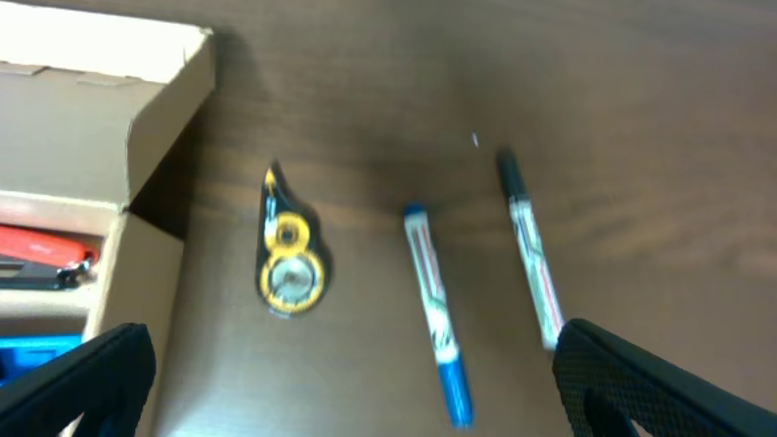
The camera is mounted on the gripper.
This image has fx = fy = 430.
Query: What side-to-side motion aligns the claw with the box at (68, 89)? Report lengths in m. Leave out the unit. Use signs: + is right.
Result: -0.179
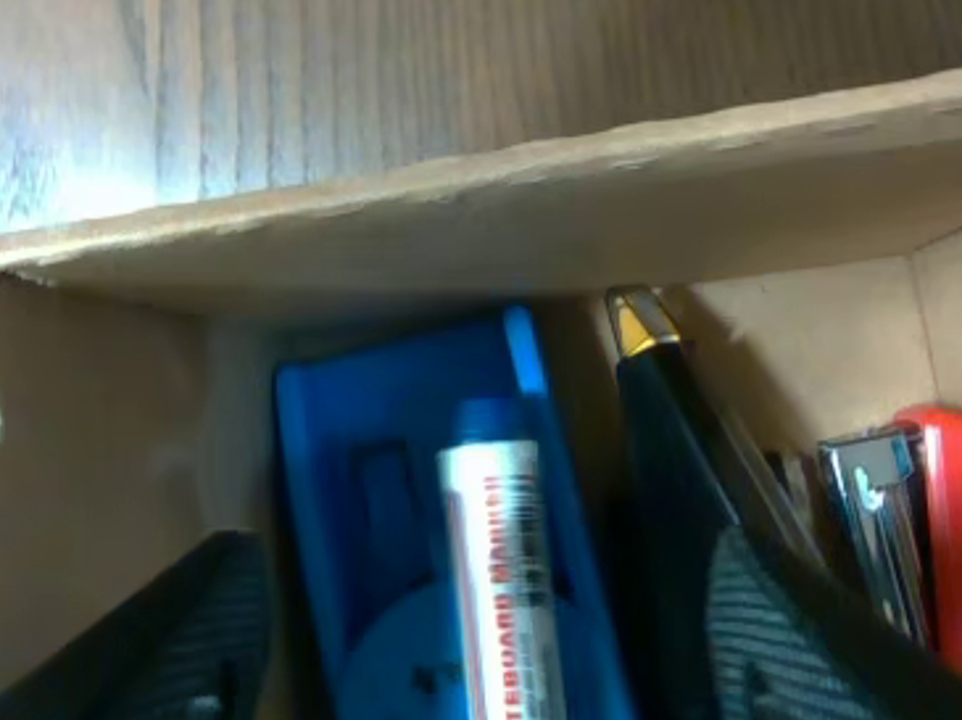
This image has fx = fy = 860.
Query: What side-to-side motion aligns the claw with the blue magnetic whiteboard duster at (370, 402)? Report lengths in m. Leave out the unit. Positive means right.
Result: -0.022
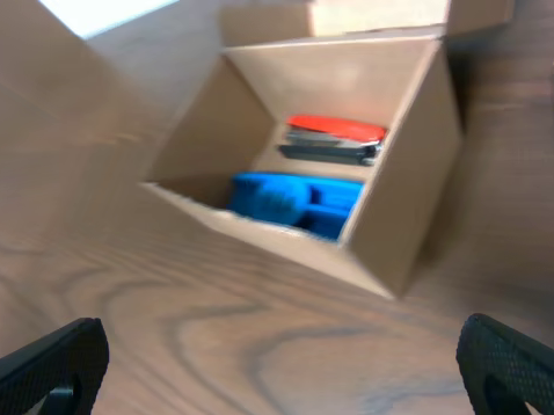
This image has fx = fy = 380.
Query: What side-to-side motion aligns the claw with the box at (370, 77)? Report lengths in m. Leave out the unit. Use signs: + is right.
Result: 0.064
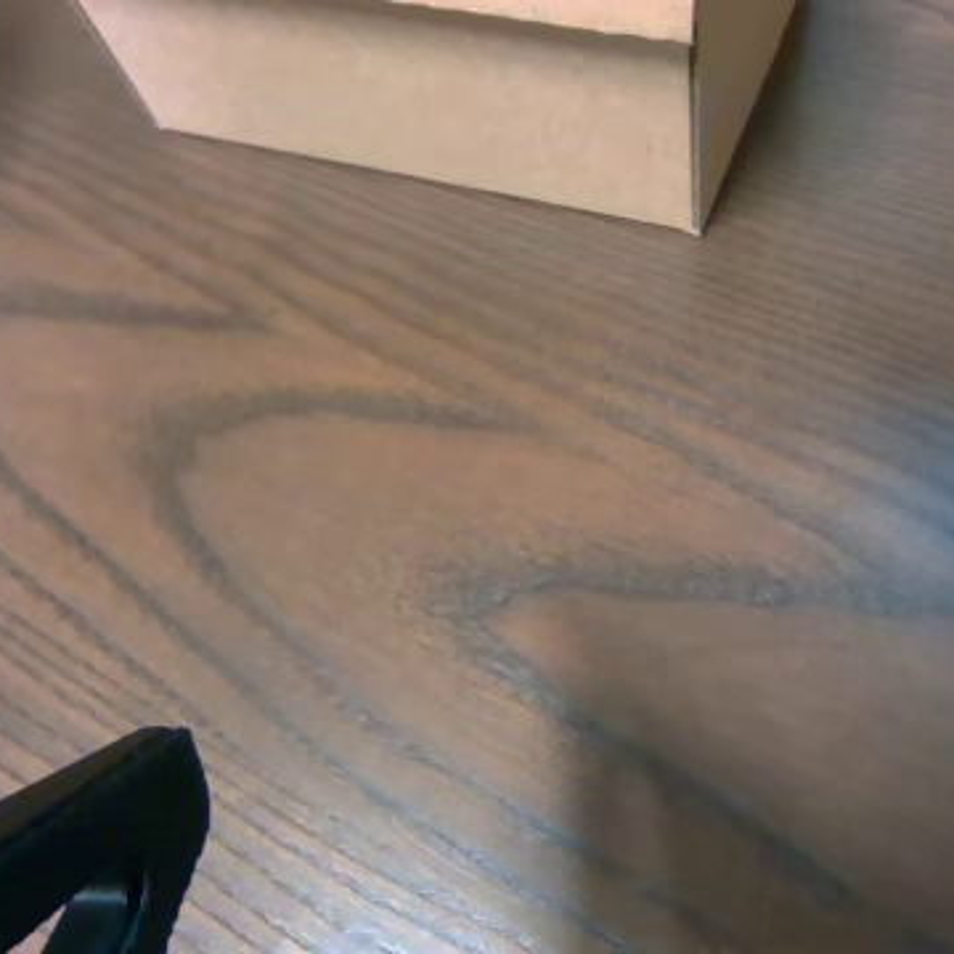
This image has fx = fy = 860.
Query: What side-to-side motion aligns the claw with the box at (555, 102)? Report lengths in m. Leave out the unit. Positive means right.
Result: -0.011
